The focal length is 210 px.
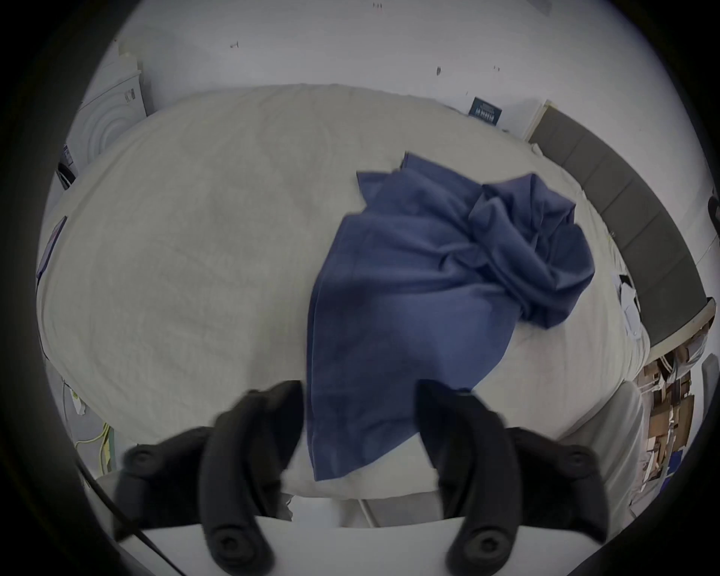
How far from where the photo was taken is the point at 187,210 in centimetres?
17.2

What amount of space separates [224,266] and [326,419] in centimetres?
14.1

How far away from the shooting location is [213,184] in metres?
0.20

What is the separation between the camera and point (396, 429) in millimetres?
118

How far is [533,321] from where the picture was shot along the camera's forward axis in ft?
0.54

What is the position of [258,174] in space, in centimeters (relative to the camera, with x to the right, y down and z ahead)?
(-12.3, -13.6, 21.2)

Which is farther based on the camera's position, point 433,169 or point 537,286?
point 433,169

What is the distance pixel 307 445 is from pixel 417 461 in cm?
7.7

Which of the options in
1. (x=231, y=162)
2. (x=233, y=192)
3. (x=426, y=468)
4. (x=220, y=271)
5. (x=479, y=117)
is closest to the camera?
(x=426, y=468)

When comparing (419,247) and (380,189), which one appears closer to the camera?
(419,247)

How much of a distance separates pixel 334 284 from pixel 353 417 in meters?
0.09

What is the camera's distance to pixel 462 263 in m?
0.17

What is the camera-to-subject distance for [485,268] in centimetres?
17.4

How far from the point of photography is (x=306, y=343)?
13.7 centimetres

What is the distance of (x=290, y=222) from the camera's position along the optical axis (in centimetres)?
18.4

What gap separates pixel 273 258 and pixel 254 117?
1.263 ft

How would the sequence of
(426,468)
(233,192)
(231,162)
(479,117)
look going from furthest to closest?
(479,117)
(231,162)
(233,192)
(426,468)

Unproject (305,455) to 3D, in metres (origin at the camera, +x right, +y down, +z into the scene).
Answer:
(-0.035, 0.107, 0.106)

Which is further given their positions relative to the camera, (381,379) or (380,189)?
(380,189)

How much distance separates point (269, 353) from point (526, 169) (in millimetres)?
686

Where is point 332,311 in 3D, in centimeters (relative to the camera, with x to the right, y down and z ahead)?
(-1.9, 1.6, 14.4)

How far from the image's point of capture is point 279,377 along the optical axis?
0.12m

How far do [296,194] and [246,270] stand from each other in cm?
10.0
